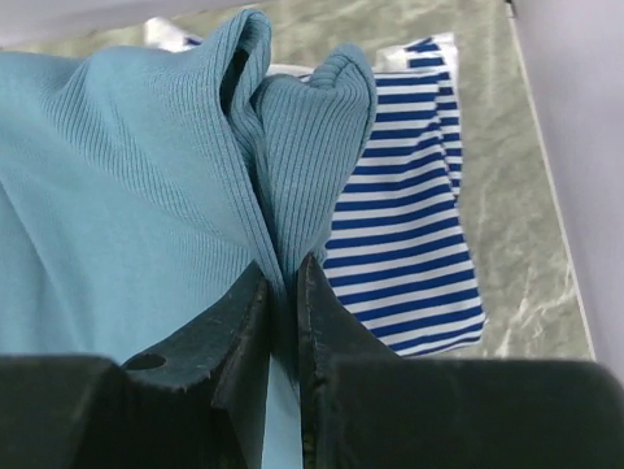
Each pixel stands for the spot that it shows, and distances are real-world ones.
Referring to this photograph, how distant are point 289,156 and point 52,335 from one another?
0.158 meters

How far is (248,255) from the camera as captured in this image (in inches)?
5.59

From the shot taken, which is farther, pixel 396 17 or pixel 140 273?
pixel 396 17

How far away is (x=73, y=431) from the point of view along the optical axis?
3.1 cm

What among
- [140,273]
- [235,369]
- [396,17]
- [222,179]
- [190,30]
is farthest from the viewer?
[396,17]

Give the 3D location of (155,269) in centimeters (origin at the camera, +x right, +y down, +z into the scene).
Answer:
(-5.6, 1.2, 18.3)

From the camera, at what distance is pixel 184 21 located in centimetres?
27.2

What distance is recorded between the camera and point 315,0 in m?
0.286

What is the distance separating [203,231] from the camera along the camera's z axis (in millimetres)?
161

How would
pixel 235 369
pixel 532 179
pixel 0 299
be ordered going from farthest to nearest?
pixel 532 179, pixel 0 299, pixel 235 369

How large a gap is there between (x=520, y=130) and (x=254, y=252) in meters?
0.247

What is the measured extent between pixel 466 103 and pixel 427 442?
0.309 m

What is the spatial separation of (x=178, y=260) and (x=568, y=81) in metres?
0.286

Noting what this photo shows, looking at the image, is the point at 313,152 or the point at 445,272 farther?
the point at 445,272

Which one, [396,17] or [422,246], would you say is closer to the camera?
[422,246]

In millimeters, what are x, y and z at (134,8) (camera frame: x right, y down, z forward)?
(-91, -115, 251)

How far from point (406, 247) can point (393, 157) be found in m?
0.048

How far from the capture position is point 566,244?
13.22 inches

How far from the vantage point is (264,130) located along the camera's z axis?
0.142 m

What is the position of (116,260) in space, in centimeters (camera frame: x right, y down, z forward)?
(-7.7, 1.0, 19.9)

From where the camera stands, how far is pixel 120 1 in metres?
0.239

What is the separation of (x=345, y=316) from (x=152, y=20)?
0.230 m

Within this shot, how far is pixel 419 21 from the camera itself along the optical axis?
0.991 feet
